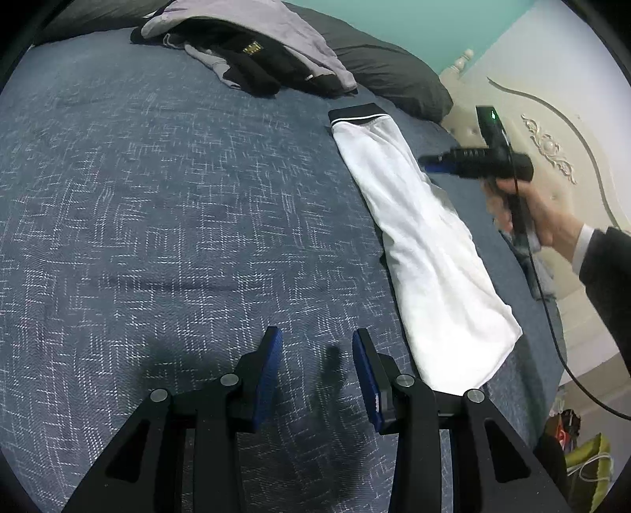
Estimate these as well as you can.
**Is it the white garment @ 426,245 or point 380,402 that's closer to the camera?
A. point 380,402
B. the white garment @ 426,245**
A

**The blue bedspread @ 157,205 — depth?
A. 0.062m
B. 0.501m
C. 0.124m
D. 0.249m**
C

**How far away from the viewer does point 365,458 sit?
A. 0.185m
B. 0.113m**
B

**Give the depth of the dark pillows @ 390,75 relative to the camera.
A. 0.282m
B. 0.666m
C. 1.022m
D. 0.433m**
B

